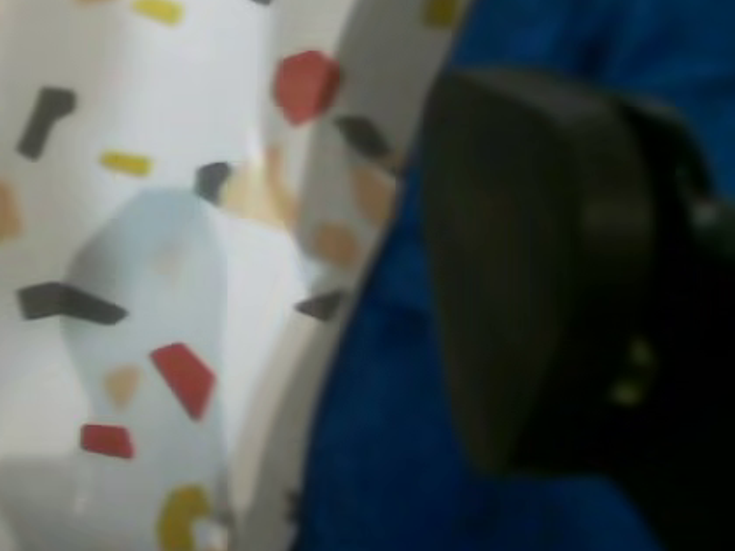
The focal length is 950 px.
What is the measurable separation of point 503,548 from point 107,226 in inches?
3.56

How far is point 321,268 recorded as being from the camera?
0.182 m

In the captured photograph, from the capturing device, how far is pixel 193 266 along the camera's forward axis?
17.7cm

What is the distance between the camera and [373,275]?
0.579 ft

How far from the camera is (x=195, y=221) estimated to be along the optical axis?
17.7 cm

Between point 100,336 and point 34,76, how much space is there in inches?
2.00

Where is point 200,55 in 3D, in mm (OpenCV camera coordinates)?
(-32, -42, 177)

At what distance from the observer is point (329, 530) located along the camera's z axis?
0.172 metres

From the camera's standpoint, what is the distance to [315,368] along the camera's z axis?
0.600 feet

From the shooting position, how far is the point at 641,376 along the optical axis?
0.083m

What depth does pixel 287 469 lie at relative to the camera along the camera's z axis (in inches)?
7.16

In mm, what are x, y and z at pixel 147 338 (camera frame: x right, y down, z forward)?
(-41, 12, 175)

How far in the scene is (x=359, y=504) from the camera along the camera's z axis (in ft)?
0.573

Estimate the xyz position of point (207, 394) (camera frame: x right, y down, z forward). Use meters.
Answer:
(-0.030, 0.022, 0.178)

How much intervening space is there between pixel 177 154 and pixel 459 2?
0.061 metres
